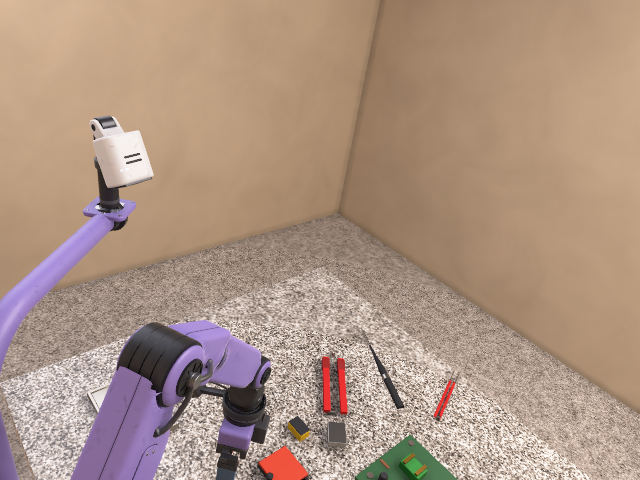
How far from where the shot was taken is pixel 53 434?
108.2cm

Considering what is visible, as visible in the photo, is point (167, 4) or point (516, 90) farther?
point (516, 90)

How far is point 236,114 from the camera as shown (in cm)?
274.4

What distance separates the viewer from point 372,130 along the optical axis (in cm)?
333.3

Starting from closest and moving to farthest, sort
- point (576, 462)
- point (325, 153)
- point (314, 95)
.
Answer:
point (576, 462)
point (314, 95)
point (325, 153)

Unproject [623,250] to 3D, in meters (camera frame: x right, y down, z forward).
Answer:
(1.458, 0.050, 2.314)

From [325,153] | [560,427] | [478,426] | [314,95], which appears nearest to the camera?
[478,426]

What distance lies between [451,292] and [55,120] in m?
2.41

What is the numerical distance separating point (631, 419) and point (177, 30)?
2.93 m

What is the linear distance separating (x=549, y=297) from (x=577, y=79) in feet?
3.74

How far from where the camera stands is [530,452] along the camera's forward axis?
1245 mm

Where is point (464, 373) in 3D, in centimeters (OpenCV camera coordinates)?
(74.7, 69.0, 249.0)

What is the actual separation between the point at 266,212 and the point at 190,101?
3.233 feet

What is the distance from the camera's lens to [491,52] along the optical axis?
8.440 feet

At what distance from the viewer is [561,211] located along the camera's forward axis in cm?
249.2

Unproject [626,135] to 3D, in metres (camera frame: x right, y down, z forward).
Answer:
(1.395, -0.476, 2.192)

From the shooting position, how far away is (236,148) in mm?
2859

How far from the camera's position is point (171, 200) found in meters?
2.74

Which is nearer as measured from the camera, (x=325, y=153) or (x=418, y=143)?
(x=418, y=143)

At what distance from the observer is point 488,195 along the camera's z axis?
9.132 ft

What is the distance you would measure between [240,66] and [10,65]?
108.5cm

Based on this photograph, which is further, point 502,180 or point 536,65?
point 502,180

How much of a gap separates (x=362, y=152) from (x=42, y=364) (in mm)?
2343
